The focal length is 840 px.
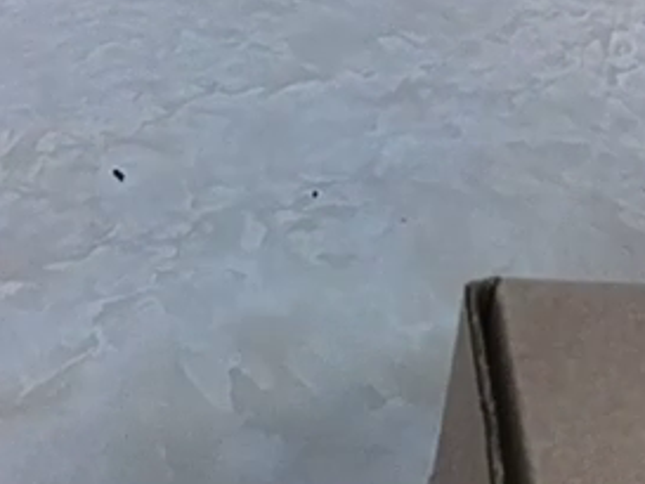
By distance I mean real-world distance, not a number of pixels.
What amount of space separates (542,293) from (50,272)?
0.596 ft

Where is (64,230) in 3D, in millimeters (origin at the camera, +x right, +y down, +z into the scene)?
(-80, -3, 252)

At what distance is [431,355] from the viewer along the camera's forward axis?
21.9cm

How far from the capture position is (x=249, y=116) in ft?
1.007

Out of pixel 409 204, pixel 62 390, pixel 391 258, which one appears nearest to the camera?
pixel 62 390

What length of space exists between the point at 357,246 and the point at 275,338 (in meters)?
0.046

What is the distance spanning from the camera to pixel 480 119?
313mm

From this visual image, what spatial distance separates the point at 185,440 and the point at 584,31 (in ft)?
0.947

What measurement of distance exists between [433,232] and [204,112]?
10.3 cm

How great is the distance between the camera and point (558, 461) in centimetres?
7.0

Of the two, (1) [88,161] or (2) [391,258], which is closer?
(2) [391,258]

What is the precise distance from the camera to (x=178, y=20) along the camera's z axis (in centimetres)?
36.9

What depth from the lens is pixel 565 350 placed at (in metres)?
0.081

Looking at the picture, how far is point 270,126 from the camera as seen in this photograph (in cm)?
30.2

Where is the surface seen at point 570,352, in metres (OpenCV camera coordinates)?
(0.025, 0.011, 0.081)

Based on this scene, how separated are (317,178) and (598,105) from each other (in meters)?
0.129

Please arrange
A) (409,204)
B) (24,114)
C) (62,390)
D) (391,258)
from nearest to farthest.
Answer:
(62,390) < (391,258) < (409,204) < (24,114)

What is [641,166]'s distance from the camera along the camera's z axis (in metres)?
0.294

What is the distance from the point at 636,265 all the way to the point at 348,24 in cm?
18.4

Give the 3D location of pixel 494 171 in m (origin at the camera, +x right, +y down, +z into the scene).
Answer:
(0.060, -0.025, 0.286)

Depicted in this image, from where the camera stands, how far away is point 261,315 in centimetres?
22.8

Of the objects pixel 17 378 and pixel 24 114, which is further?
pixel 24 114

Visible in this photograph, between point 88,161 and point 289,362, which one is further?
point 88,161
